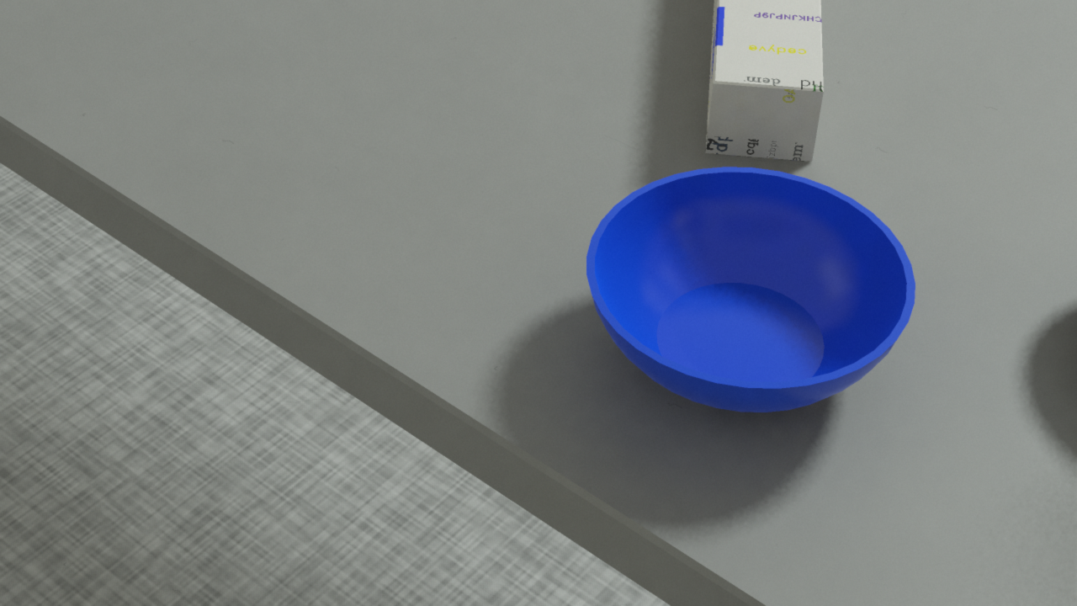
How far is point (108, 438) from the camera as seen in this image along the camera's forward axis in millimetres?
1593

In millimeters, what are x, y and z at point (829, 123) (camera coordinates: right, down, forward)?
(125, -77, 706)

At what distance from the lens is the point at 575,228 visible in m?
0.653

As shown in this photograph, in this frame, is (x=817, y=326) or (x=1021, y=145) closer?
(x=817, y=326)

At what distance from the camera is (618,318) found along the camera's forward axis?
1.938ft

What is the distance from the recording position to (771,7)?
2.308 ft

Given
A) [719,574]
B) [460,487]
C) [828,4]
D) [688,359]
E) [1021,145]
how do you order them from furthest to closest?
[460,487], [828,4], [1021,145], [688,359], [719,574]

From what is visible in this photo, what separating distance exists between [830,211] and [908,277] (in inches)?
1.90

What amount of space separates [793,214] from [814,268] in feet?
0.074

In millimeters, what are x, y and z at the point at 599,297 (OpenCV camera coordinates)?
(21, -2, 568)

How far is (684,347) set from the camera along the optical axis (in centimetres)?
60.0

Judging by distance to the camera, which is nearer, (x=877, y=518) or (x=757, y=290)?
(x=877, y=518)

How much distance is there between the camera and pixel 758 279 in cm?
62.5

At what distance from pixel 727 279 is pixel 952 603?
6.23 inches

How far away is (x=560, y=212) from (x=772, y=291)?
0.094m

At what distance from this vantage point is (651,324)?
606 mm

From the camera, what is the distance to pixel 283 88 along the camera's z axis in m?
0.718
